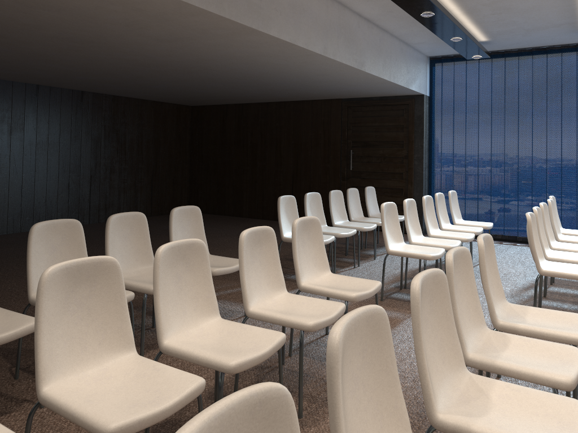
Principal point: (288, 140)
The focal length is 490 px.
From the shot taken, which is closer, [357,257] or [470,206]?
[357,257]

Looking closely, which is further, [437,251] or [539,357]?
[437,251]

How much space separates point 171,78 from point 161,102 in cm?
353

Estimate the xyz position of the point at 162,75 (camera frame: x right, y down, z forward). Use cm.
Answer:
(-183, -93, 714)

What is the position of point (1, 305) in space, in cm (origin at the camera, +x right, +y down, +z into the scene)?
(-247, 143, 427)

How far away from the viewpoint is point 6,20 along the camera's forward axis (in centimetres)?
426

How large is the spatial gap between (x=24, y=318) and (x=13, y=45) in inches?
146

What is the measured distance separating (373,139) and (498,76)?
7.71 feet

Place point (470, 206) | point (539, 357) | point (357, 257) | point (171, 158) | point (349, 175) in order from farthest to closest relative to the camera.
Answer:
point (171, 158)
point (349, 175)
point (470, 206)
point (357, 257)
point (539, 357)

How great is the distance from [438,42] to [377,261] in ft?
11.7

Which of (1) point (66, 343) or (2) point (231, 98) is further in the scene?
(2) point (231, 98)

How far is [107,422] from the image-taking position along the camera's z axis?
1.58m

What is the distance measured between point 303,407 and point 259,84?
18.8ft

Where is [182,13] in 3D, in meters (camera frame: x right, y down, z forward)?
(-0.85, -1.02, 3.95)

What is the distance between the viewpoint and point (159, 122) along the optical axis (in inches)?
420

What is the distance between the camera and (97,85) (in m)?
8.36

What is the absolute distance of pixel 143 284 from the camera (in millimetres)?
3247

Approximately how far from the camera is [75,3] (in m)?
3.74

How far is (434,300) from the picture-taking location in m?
1.97

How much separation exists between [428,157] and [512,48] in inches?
89.3

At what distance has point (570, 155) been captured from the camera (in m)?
7.61

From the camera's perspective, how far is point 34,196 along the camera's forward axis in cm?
831

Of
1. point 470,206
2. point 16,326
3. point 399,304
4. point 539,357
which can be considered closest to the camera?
point 539,357
